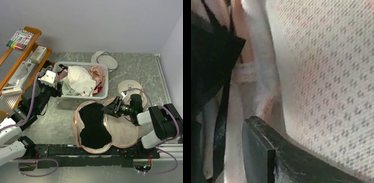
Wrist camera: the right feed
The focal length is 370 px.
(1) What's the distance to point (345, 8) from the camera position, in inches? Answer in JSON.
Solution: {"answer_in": 4.9}
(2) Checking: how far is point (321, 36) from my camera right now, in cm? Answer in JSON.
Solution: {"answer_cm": 13.4}
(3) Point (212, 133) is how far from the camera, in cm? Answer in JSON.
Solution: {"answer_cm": 17.3}
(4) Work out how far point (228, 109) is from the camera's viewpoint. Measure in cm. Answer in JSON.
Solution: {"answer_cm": 17.1}
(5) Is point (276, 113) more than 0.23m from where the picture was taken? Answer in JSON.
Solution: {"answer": false}
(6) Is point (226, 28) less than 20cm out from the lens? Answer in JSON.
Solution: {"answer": true}
